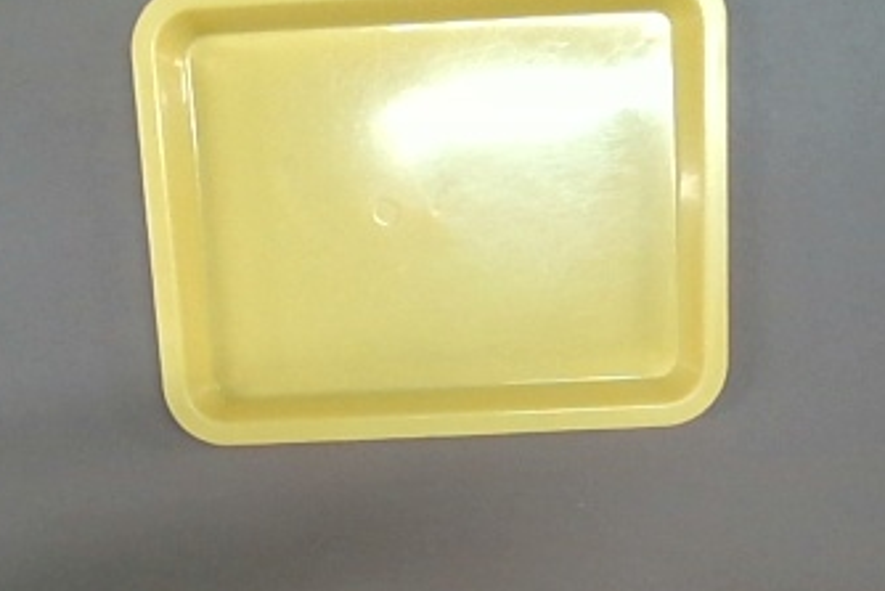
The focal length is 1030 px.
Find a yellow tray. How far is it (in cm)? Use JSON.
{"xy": [438, 181], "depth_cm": 60.8}
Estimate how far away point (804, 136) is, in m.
0.597
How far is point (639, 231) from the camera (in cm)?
61.0
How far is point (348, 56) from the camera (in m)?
0.597
